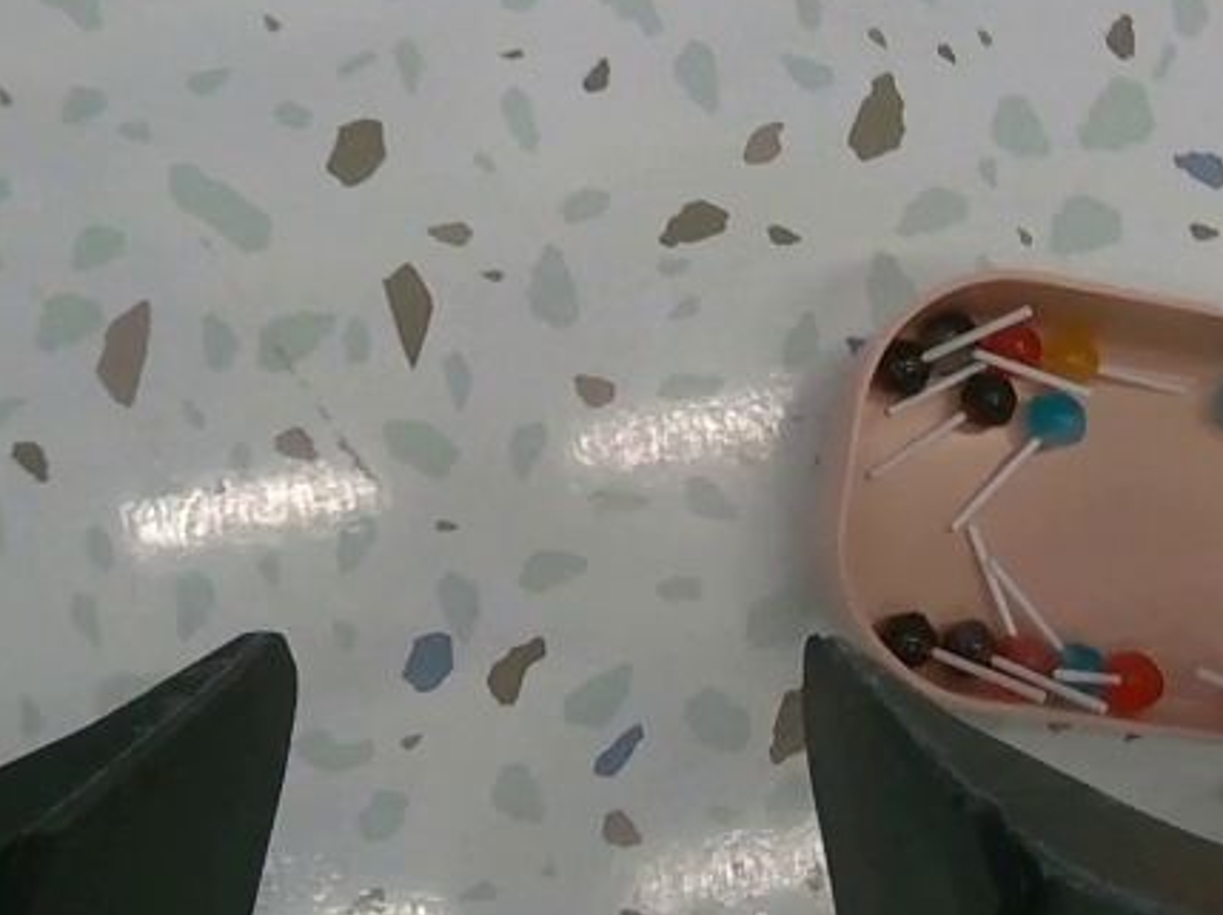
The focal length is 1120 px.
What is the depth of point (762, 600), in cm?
29.0
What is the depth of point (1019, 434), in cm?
29.4
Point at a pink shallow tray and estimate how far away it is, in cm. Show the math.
Location: (1136, 528)
Endpoints: (1147, 730), (1207, 309)
Apparent span = sqrt((1207 - 1147)**2 + (730 - 309)**2) = 425 px
True span ~ 10.8 cm
Depth = focal length * true span / apparent span = 1120 * 10.8 / 425 = 28.5 cm
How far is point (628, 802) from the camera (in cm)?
28.4
